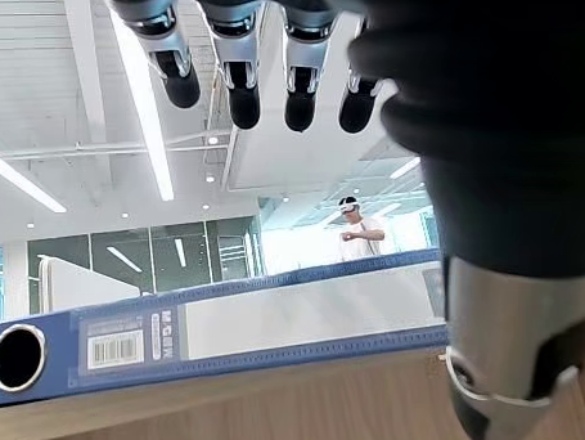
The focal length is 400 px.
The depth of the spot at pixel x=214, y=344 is 15.3 cm.
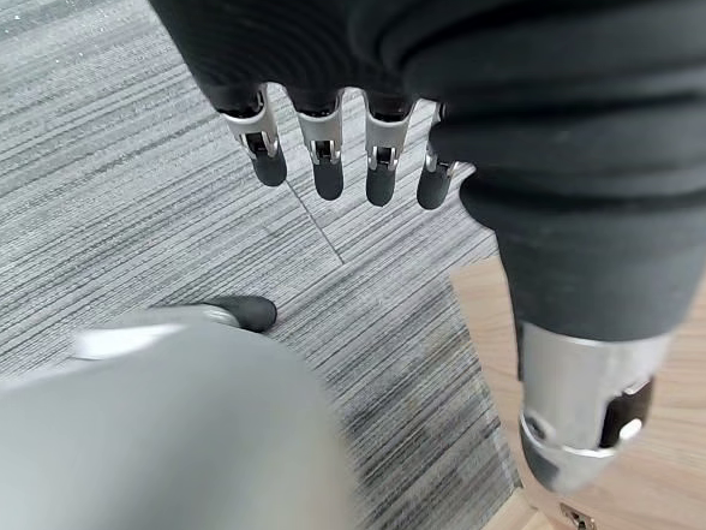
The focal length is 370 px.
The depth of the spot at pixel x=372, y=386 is 62.3 cm.
